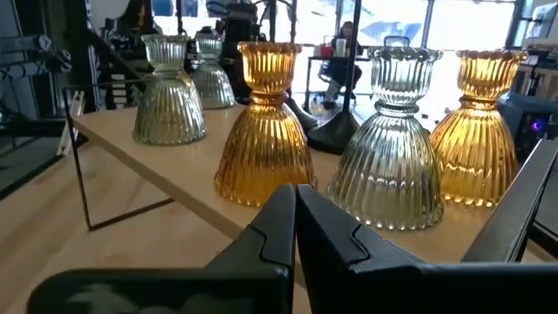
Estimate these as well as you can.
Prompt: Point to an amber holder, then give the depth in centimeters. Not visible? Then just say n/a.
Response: [266, 128], 19.7 cm

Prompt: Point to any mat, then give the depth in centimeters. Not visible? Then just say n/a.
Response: n/a

